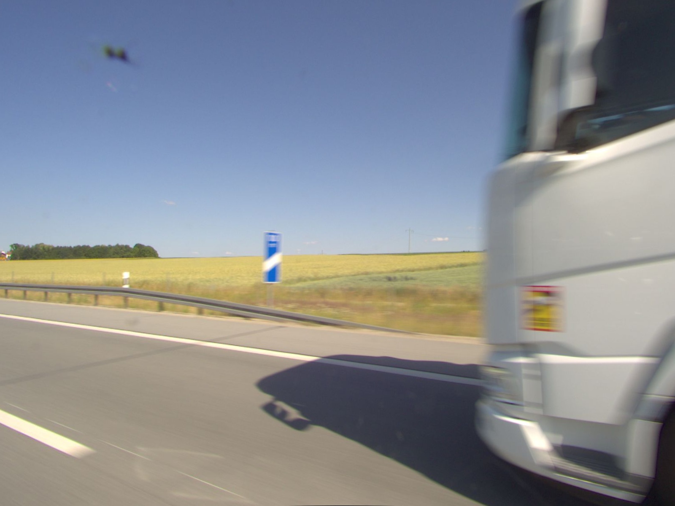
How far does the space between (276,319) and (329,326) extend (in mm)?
1718

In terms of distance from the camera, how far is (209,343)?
317 inches

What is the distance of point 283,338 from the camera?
28.0ft

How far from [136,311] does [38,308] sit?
4.27m

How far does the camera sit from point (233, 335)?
8.96 metres

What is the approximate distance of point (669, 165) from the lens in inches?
81.4

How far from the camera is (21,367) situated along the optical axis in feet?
20.3

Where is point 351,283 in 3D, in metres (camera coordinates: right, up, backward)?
(1.04, -2.20, -31.54)

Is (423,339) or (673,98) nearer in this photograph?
(673,98)

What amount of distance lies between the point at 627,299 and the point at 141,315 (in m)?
12.9

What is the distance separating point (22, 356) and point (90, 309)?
8082 mm

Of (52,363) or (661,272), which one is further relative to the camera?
(52,363)

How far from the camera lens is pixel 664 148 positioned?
2.08 m

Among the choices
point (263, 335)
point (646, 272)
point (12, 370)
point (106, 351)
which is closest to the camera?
point (646, 272)

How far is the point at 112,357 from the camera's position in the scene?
6.83 meters

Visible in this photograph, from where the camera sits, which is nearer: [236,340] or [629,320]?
[629,320]

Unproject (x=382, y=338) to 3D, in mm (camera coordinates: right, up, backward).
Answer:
(915, -1692, -8466)

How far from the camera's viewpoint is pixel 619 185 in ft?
7.37

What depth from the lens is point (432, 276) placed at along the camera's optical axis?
3655 cm

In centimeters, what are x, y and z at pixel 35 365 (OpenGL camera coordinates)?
(-455, -163, -623)

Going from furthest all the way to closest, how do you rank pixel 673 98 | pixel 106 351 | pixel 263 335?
pixel 263 335
pixel 106 351
pixel 673 98

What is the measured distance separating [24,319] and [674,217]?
14221 mm

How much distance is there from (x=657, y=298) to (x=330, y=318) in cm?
1043
